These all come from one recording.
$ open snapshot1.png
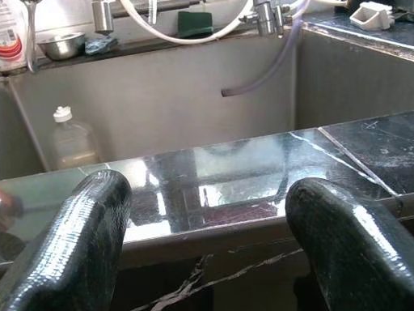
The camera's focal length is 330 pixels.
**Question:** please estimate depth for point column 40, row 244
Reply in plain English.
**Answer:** That's 6.1 cm.

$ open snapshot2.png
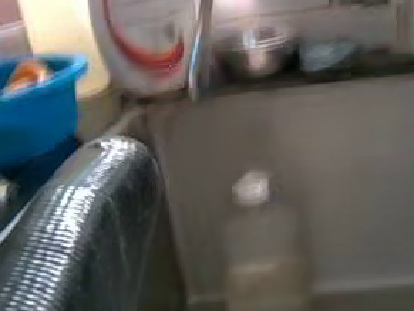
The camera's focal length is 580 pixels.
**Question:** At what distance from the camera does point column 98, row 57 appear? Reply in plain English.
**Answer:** About 53.4 cm.

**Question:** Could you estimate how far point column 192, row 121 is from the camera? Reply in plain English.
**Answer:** Approximately 53.2 cm.

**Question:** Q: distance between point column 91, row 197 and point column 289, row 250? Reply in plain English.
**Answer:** Just about 44.3 cm.

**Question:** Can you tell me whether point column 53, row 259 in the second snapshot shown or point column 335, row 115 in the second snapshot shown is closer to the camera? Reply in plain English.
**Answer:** Point column 53, row 259 in the second snapshot shown is closer to the camera.

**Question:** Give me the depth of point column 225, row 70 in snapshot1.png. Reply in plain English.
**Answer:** 60.4 cm, roughly.

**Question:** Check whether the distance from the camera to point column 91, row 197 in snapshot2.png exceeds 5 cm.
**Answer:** Yes.

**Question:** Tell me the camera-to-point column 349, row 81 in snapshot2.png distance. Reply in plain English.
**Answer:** About 49.4 cm.

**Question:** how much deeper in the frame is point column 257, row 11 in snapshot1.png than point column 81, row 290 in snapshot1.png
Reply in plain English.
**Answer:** Looks like 39.5 cm.

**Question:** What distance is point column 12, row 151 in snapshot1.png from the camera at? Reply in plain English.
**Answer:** I'd estimate 52.6 cm.

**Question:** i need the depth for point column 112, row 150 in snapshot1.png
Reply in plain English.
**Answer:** The depth is 64.8 cm.

